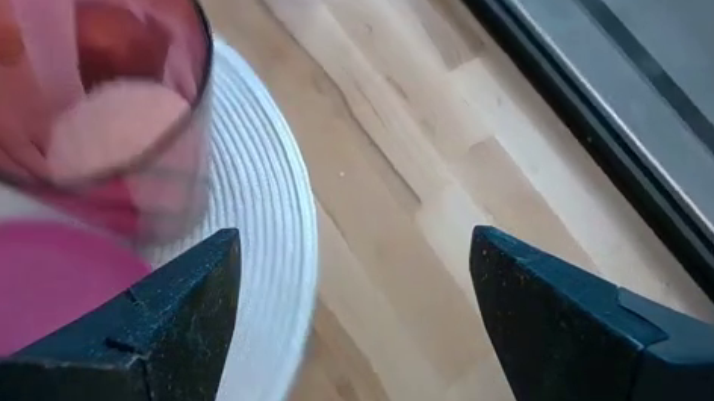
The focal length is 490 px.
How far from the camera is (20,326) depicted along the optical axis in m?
0.254

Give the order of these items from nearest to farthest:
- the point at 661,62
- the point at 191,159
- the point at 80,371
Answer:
1. the point at 80,371
2. the point at 191,159
3. the point at 661,62

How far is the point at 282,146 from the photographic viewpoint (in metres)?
0.316

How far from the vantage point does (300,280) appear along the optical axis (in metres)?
0.294

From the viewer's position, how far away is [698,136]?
1448 millimetres

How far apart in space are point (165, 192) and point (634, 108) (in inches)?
61.01

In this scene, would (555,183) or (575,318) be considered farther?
(555,183)

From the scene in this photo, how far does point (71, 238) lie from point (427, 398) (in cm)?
21.6

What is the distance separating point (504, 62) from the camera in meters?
0.369

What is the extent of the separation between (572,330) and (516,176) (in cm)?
27.8

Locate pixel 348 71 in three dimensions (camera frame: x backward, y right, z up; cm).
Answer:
(-34.4, -0.6, 9.1)

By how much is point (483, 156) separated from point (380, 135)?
0.072 metres

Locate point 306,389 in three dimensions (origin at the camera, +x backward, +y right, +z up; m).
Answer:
(-0.280, -0.029, -0.105)

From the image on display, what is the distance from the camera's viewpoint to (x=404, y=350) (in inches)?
11.65

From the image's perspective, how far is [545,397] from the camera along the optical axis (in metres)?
0.085

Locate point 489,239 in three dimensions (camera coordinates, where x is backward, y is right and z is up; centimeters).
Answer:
(-10.4, 2.7, -0.8)

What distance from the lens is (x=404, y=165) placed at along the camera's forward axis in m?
0.330

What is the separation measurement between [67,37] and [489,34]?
11.52 inches

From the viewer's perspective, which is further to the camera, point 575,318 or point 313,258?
point 313,258

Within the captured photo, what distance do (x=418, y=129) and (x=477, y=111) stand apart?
0.047 metres

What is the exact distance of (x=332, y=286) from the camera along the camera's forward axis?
0.298 metres

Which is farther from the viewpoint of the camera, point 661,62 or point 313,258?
point 661,62

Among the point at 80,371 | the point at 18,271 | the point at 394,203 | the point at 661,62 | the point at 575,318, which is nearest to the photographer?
the point at 80,371
